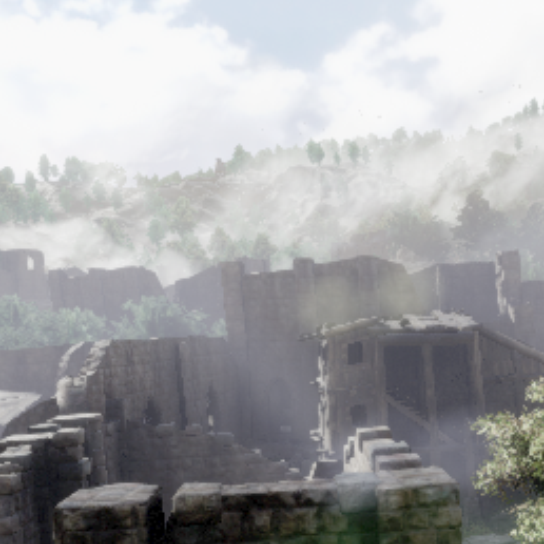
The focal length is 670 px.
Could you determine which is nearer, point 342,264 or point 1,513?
point 1,513

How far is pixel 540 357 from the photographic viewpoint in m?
31.5

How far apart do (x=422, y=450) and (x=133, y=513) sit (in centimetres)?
2158

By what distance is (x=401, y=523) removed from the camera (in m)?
9.74

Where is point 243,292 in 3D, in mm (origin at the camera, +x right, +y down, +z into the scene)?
(-1693, 1650, 47181)

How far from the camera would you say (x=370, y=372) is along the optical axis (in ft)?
98.2

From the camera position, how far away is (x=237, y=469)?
28.9 metres

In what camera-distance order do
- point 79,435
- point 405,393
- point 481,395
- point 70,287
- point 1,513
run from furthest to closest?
point 70,287, point 405,393, point 481,395, point 79,435, point 1,513

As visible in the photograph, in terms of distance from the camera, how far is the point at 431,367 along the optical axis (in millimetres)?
29596

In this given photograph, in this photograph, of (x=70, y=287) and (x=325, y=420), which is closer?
(x=325, y=420)

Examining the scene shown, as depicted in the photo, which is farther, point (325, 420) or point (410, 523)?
point (325, 420)

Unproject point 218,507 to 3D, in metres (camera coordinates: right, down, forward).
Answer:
(-0.80, 3.60, 10.12)

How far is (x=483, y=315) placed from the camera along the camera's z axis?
171ft

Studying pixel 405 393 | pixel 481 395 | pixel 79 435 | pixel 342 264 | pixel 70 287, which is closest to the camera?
pixel 79 435

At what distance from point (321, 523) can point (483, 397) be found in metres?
21.4

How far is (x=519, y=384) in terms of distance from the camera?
31349 millimetres

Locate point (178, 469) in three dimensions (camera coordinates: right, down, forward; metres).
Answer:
(-3.91, 8.57, 29.01)

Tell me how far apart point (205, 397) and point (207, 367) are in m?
1.86

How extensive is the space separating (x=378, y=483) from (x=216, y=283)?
70.1 meters

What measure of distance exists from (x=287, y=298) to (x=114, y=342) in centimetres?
1758

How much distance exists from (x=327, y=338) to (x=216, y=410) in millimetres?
14404

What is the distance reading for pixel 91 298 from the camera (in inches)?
2961

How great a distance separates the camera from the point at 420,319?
101ft
